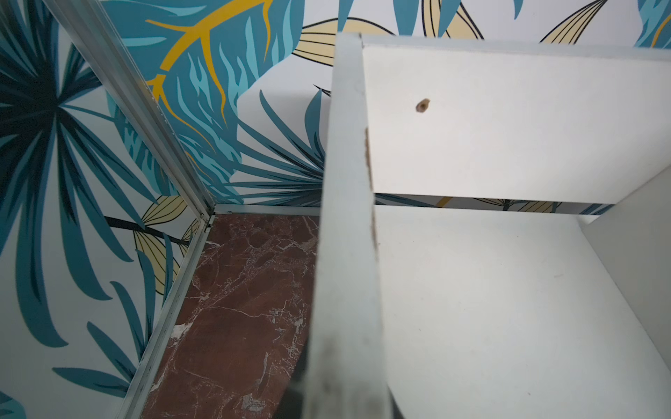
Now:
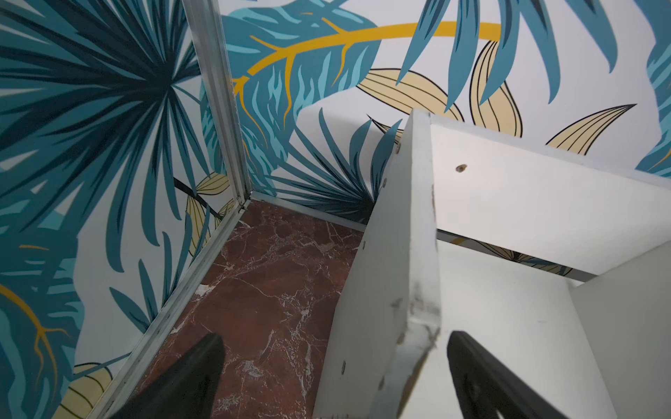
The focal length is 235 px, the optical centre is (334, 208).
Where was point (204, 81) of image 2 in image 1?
[110, 92]
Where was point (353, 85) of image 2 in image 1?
[289, 52]
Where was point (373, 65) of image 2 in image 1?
[305, 21]
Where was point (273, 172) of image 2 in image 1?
[231, 178]
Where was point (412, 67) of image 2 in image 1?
[350, 12]
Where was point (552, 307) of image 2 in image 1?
[570, 257]
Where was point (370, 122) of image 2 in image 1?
[320, 92]
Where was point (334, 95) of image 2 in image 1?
[271, 71]
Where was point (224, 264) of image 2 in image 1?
[198, 295]
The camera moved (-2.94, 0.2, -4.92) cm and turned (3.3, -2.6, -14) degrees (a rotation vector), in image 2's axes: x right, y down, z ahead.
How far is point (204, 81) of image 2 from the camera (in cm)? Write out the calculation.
In image 1: (110, 92)
Lens distortion: small, but non-square pixels can throw off triangulation
Estimated depth ≈ 37.9 cm
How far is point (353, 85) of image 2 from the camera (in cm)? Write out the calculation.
In image 1: (289, 52)
Lens distortion: small, but non-square pixels can throw off triangulation
Estimated depth ≈ 36.2 cm
